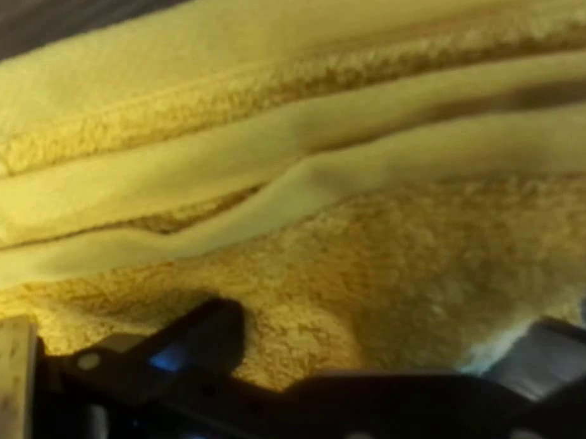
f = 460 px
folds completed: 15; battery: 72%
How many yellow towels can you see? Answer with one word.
One
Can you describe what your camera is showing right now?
A close-up of a yellow, fuzzy towel with smooth bands along its folded edges, with dark gripper parts along the bottom of the view.
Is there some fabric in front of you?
Yes, there is fabric in front of you.
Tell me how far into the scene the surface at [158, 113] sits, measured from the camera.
0.109 m
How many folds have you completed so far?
15 folds
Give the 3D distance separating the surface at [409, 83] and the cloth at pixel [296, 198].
0.038 m
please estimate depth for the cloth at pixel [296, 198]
0.118 m
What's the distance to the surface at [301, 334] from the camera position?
0.136 m
